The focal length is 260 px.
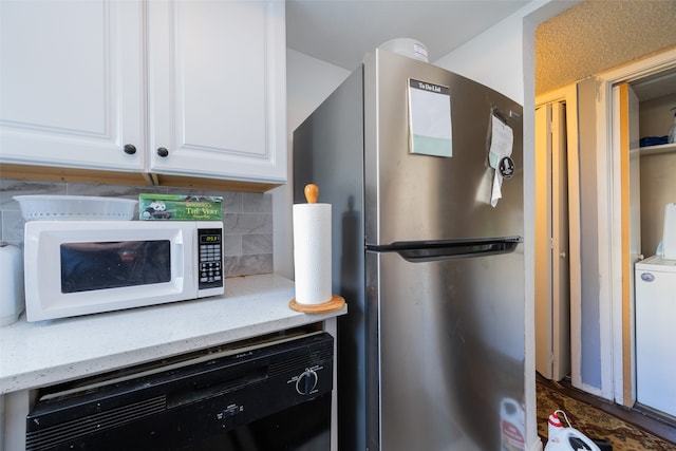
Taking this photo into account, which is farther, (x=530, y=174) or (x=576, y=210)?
(x=576, y=210)

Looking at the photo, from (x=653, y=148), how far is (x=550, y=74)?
2.99 ft

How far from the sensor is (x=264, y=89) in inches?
41.1

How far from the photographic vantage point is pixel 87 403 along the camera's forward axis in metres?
0.50

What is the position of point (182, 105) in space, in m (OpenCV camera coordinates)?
(-0.54, -0.41, 0.91)

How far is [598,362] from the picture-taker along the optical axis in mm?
1746

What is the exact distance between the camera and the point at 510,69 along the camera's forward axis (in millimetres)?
1199

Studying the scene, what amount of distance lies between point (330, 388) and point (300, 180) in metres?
0.93

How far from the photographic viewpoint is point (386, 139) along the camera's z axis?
2.47ft

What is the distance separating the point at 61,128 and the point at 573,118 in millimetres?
2687

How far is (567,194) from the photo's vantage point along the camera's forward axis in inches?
76.0

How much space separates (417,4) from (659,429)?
258cm

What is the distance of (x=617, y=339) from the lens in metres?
1.68

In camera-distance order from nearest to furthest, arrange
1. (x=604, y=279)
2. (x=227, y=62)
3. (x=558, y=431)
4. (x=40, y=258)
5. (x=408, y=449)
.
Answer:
(x=40, y=258)
(x=408, y=449)
(x=227, y=62)
(x=558, y=431)
(x=604, y=279)

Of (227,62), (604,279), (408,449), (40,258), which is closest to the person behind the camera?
(40,258)

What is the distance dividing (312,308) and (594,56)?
215 centimetres

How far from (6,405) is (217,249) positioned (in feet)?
1.75

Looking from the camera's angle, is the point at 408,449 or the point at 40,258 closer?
the point at 40,258

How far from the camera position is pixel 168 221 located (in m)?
0.86

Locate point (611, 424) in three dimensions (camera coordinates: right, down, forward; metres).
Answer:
(1.57, 1.14, 1.52)

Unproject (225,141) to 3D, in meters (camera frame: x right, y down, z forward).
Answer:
(-0.42, -0.31, 0.98)

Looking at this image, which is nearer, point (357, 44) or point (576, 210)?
point (357, 44)

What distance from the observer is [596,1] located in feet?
3.74
